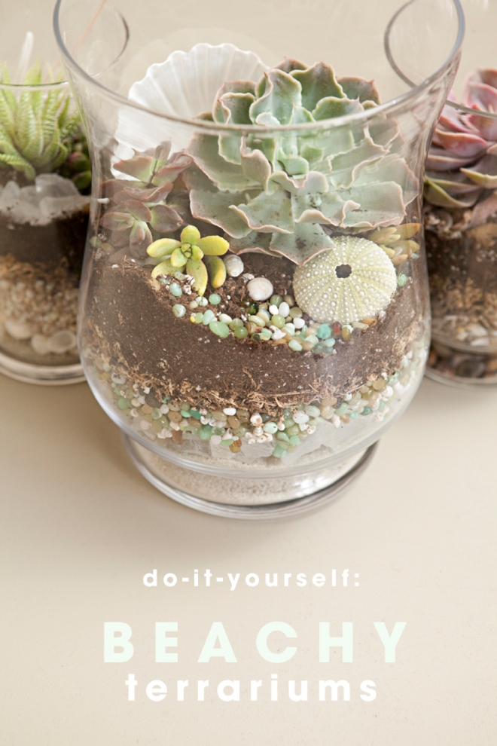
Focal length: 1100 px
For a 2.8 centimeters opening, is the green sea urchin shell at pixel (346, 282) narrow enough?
no
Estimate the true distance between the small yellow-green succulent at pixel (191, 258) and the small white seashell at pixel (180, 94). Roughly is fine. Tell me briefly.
That's roughly 14 centimeters.
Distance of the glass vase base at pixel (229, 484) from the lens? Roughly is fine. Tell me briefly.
61 centimeters, roughly.
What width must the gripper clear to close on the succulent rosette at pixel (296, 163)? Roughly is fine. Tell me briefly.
Somewhere near 10 centimeters.
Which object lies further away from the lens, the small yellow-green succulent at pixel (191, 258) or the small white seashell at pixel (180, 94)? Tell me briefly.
The small white seashell, it's more distant.
